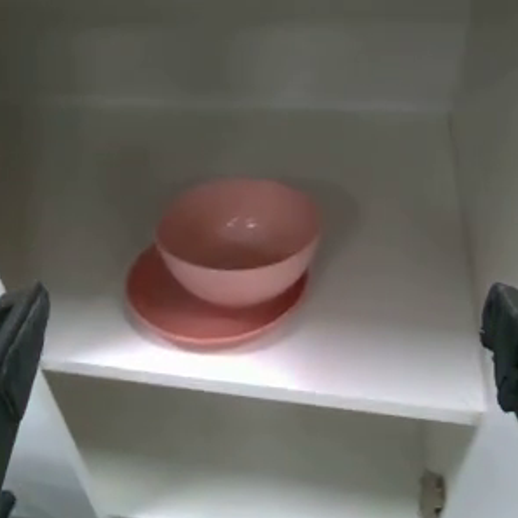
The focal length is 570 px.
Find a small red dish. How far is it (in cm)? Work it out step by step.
Position in the image: (194, 323)
Endpoints: (127, 289), (283, 317)
Size in the image = sqrt((283 - 127)^2 + (317 - 289)^2) = 158 px
Real size: about 14.3 cm
Depth = focal length * real size / size in the image = 570 * 14.3 / 158 = 51.6 cm
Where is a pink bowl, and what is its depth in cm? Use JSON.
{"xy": [238, 234], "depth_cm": 53.8}
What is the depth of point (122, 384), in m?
0.79
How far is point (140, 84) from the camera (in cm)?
75.4
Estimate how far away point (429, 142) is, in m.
0.64
